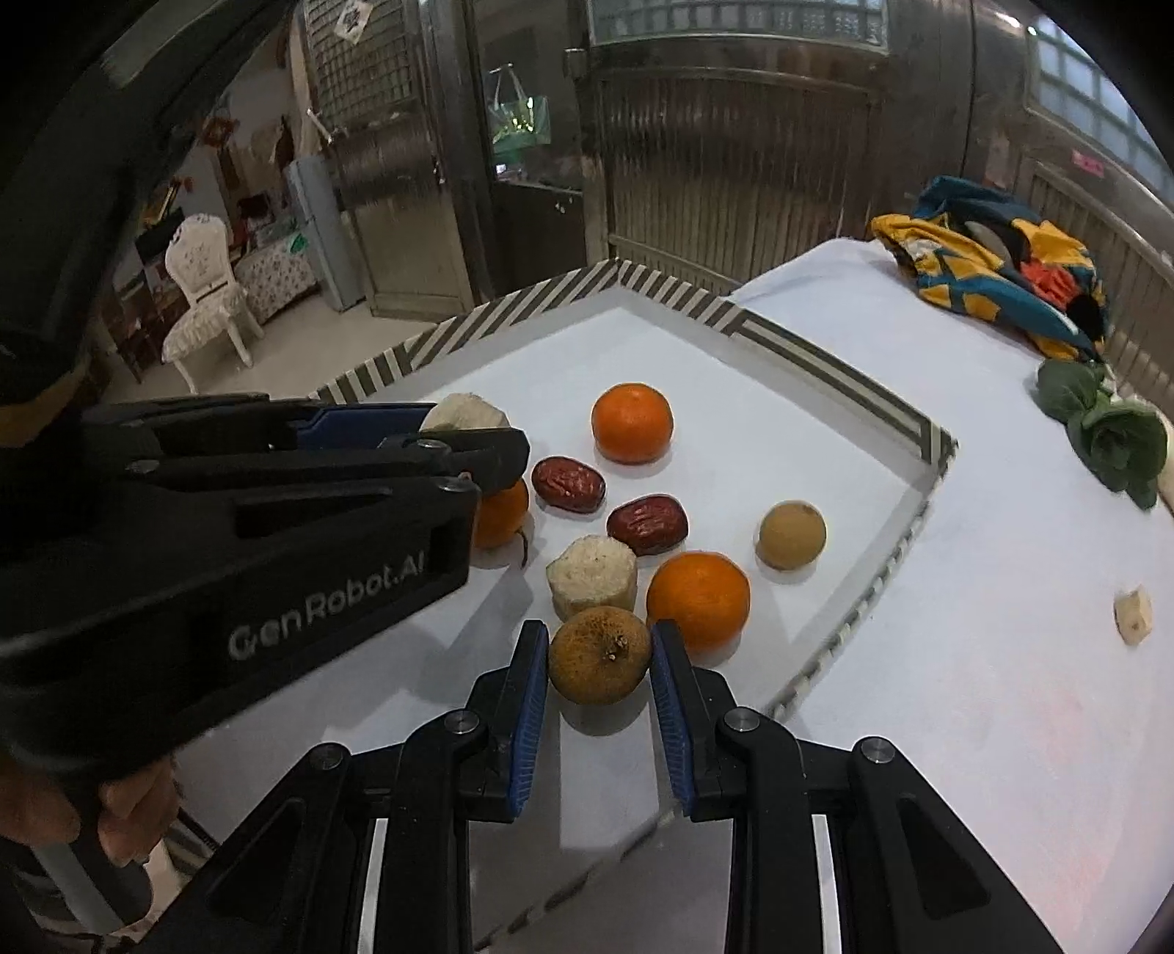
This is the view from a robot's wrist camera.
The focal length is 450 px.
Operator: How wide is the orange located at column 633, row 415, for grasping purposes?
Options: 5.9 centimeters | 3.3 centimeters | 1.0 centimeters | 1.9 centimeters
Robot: 3.3 centimeters
